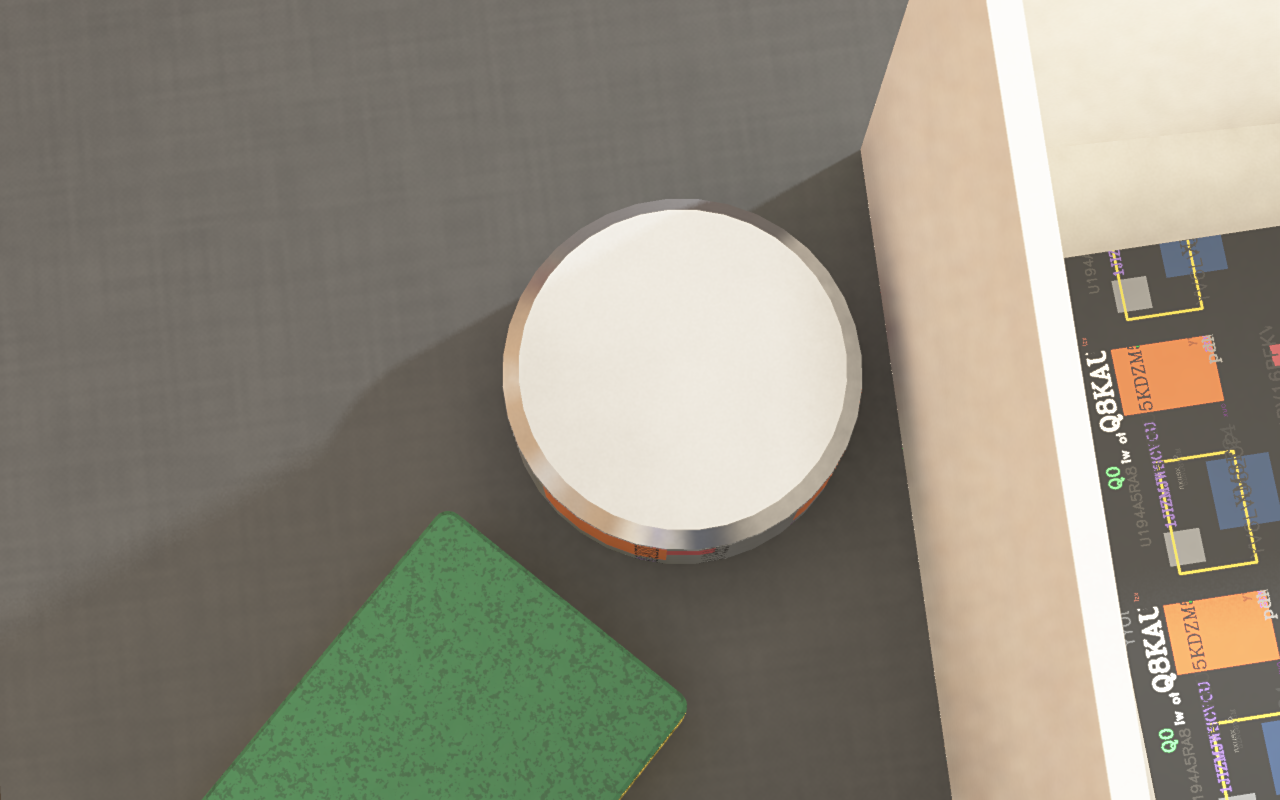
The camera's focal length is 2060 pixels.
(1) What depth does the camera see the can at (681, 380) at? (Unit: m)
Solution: 0.482 m.
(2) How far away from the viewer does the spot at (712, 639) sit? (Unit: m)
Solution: 0.505 m.
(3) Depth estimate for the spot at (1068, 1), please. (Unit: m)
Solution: 0.429 m.
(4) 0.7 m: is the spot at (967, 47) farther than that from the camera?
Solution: No.
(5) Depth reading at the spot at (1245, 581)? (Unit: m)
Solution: 0.488 m.
